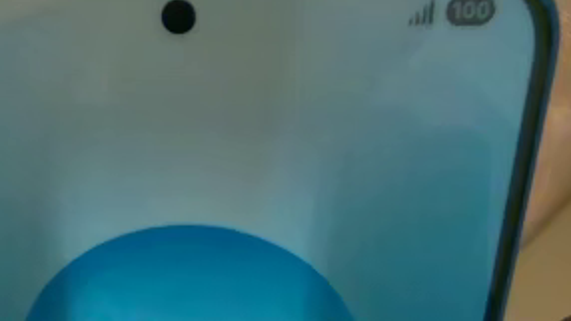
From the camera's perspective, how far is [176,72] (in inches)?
2.70

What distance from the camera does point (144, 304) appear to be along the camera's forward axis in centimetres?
7.7

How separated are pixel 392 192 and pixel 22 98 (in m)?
0.042

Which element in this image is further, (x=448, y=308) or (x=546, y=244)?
(x=546, y=244)

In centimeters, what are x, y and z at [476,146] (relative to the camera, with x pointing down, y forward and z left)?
(-0.1, 7.4, -2.0)

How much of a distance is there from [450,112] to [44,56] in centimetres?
4.3

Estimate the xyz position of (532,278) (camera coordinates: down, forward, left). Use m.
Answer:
(0.156, 0.882, -0.319)

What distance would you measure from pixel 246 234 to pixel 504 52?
33mm

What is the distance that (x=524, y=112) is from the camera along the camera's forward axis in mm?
73

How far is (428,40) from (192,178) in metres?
0.028

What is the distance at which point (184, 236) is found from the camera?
0.075 metres

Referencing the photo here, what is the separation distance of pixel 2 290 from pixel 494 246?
59 mm

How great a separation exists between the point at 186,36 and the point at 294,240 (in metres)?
0.026

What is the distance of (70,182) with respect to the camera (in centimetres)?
7.1

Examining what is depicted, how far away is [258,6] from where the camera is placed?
0.067 m

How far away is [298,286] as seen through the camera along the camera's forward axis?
7.8 cm

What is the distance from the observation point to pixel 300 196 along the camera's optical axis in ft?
0.244

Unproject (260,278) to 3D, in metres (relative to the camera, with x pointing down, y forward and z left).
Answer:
(0.014, 0.077, 0.003)

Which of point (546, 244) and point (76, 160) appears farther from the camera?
point (546, 244)

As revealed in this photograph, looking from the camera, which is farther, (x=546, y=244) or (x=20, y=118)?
(x=546, y=244)

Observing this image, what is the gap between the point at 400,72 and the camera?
0.231 feet
